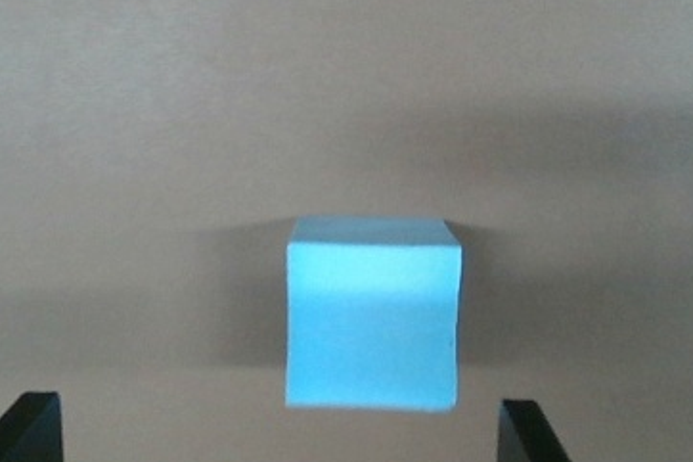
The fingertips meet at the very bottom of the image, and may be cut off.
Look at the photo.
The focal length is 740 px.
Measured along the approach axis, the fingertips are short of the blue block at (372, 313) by 0.090 metres.
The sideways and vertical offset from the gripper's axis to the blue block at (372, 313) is 0.025 metres to the right and 0.002 metres up.
